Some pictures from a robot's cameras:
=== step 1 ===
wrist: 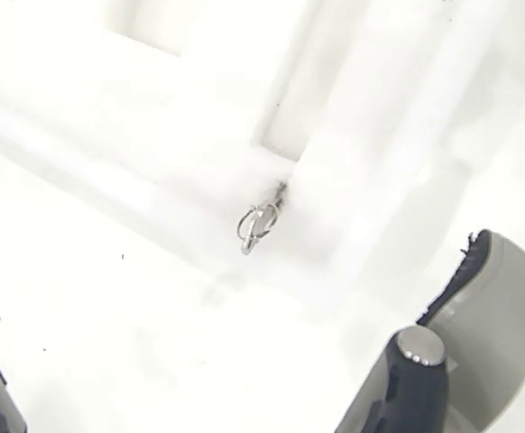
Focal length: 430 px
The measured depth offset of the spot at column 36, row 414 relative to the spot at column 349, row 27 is 14.1 centimeters.
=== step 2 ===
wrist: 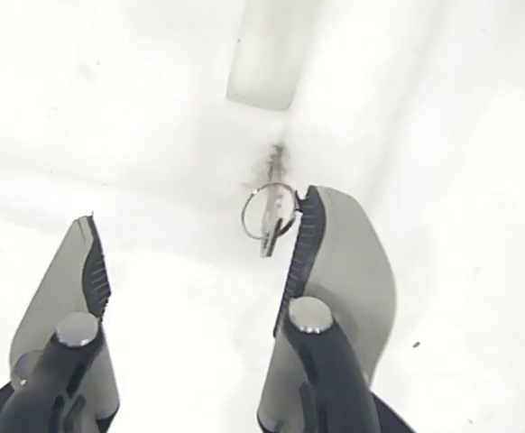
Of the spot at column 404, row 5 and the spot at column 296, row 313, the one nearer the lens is the spot at column 296, row 313.
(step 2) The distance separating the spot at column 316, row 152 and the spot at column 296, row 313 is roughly 7.9 centimeters.
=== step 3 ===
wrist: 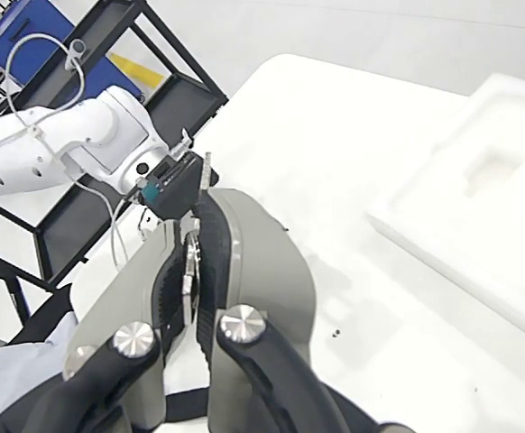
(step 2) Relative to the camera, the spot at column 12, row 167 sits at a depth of 15.0 centimeters.
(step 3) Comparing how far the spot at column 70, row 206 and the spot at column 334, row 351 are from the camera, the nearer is the spot at column 334, row 351.
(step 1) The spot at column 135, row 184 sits 21.7 centimeters from the camera.
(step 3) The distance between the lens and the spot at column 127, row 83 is 235.3 centimeters.
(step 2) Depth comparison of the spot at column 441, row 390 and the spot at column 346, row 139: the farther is the spot at column 441, row 390.
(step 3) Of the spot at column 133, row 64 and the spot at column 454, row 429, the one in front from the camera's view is the spot at column 454, row 429.
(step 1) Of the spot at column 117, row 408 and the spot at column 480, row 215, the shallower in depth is the spot at column 480, row 215.
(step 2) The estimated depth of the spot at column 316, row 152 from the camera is 15.4 centimeters.
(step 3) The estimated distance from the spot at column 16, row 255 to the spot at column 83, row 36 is 171.9 centimeters.
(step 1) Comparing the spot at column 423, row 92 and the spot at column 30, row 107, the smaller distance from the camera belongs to the spot at column 423, row 92.
